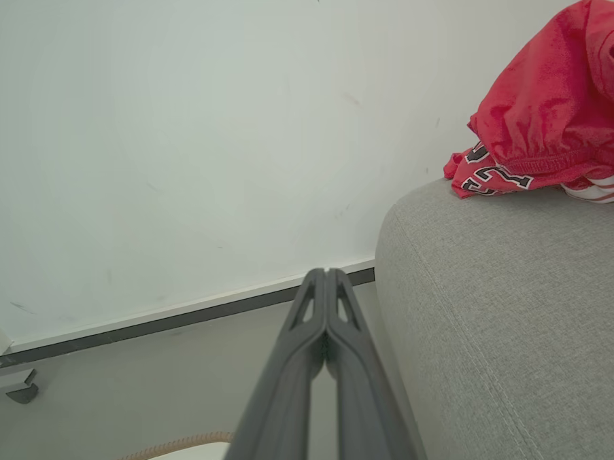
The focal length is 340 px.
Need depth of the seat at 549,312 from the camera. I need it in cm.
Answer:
It's about 22.3cm away.
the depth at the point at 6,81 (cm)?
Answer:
The point at 6,81 sits about 61.6cm away.
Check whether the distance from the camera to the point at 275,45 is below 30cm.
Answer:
no
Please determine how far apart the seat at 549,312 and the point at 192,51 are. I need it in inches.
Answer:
Around 25.2in.
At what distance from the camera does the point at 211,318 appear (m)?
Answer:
Somewhere near 0.874m.
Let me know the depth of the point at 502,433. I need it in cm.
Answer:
Looks like 19.4cm.
